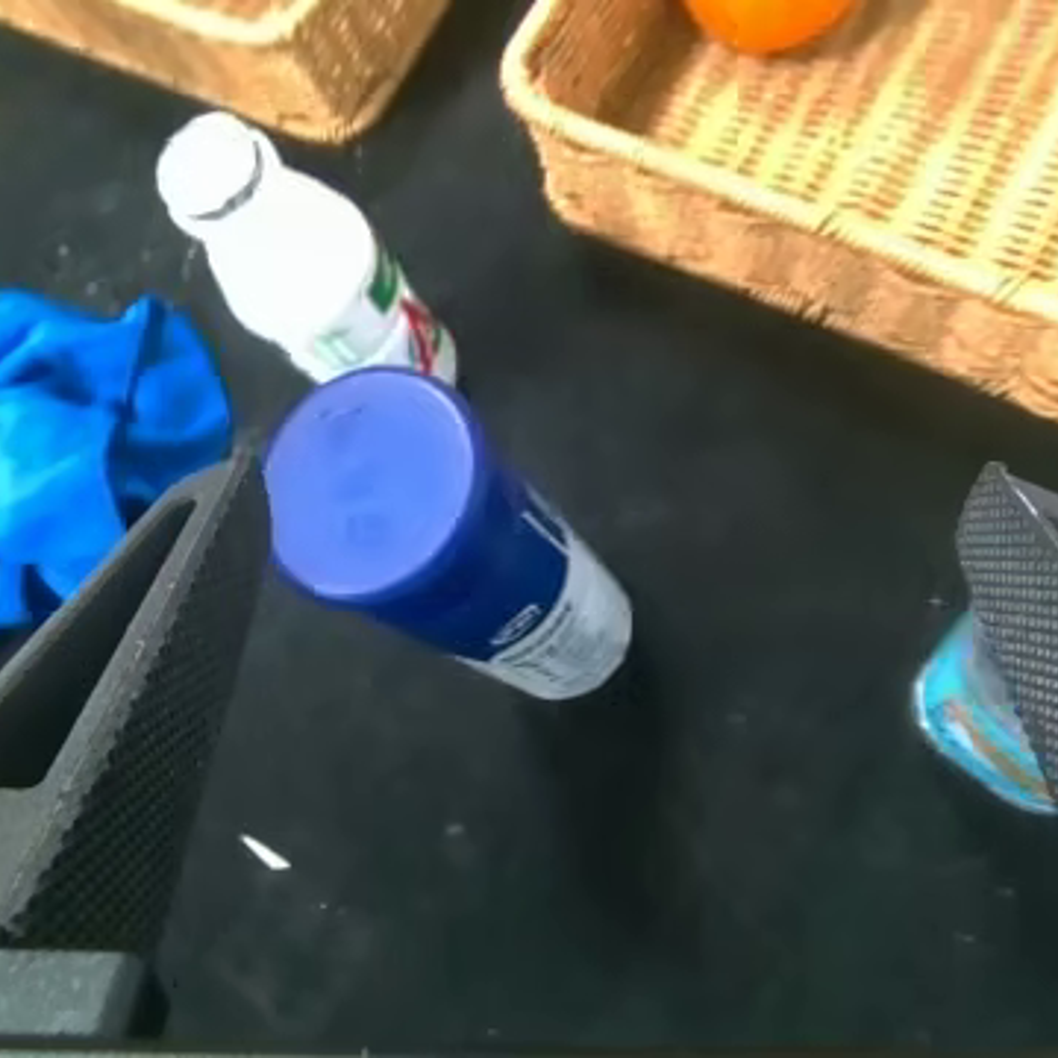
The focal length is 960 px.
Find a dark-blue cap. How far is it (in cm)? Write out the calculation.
Position in the image: (377, 471)
Endpoints: (365, 372), (392, 600)
Size in the image = √((392 − 365)² + (600 − 372)²) = 230 px
True size ≈ 4.6 cm
Distance from the camera = focal length × true size ÷ size in the image = 960 × 4.6 ÷ 230 = 19.2 cm
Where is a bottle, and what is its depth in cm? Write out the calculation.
Position in the image: (318, 292)
Endpoints: (237, 313), (366, 221)
Size in the image = √((366 − 237)² + (313 − 221)²) = 158 px
True size ≈ 4.9 cm
Distance from the camera = focal length × true size ÷ size in the image = 960 × 4.9 ÷ 158 = 29.8 cm
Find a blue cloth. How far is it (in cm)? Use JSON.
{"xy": [63, 409], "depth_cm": 37.4}
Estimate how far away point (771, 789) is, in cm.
31.4
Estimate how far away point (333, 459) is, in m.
0.188
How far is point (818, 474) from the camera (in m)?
0.338
